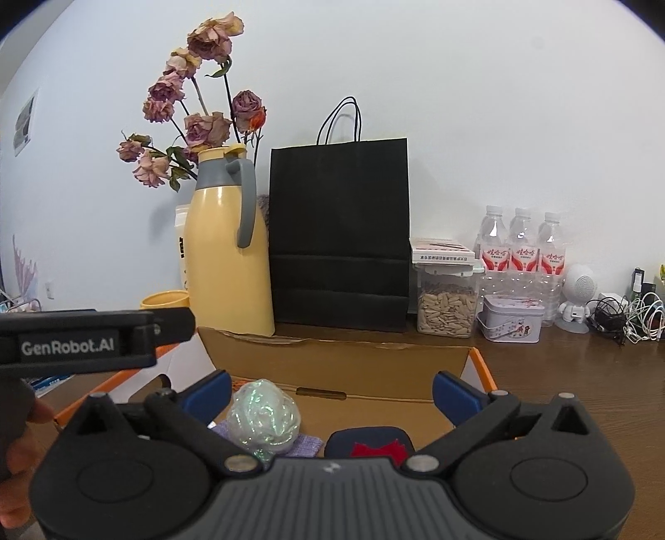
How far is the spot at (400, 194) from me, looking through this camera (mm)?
462 mm
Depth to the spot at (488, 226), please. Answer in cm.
52.5 cm
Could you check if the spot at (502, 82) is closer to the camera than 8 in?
no
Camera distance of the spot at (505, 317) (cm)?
45.2 cm
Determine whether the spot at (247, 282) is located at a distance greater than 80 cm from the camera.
no
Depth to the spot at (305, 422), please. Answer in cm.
29.7 cm
